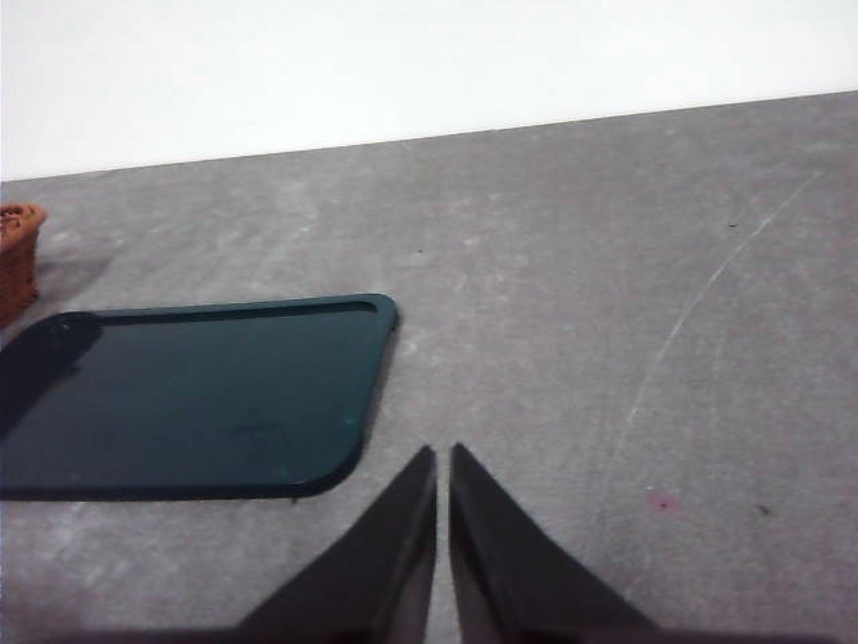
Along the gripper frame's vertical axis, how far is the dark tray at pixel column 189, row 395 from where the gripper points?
9.3 cm down
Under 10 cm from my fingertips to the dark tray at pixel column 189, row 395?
no
